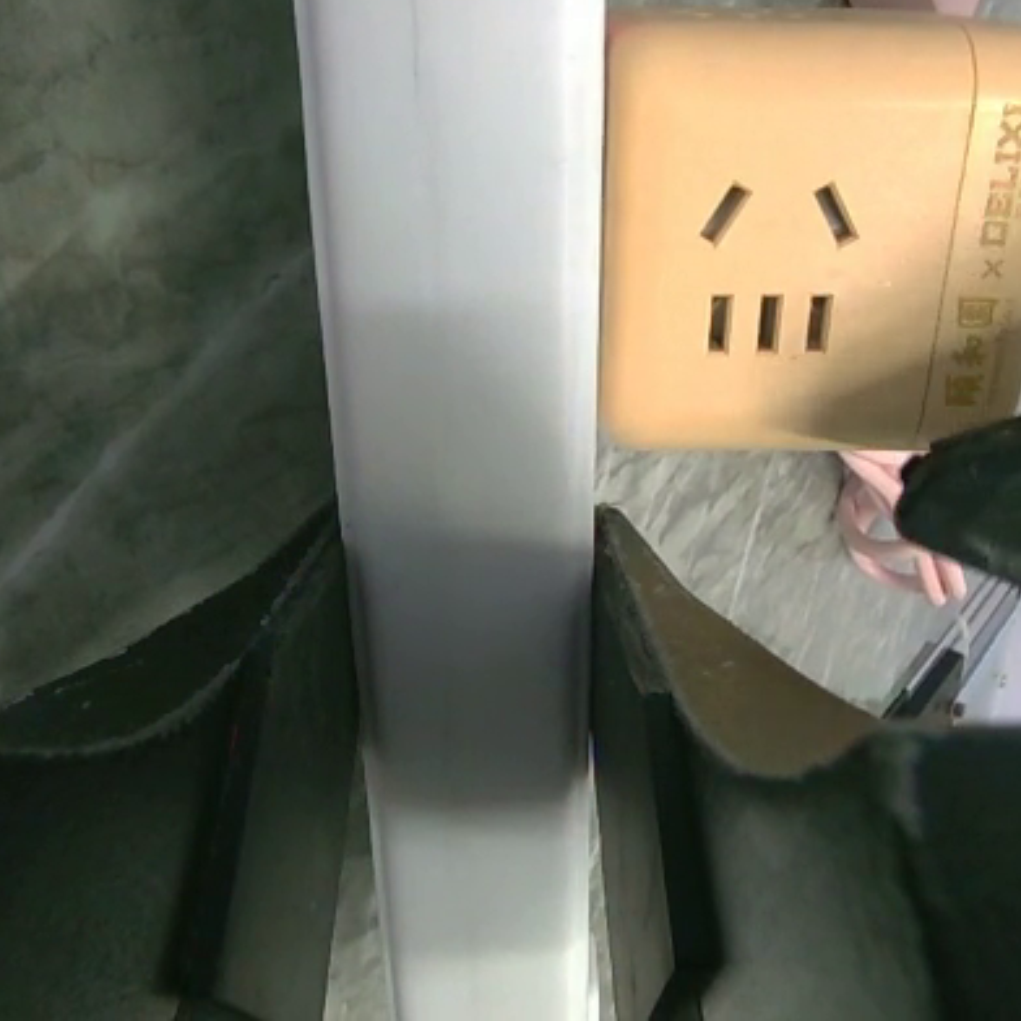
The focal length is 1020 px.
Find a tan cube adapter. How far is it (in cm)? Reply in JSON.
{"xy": [834, 186], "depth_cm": 12.4}
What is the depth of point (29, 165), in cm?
12.7
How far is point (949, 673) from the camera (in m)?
0.63
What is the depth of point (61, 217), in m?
0.13
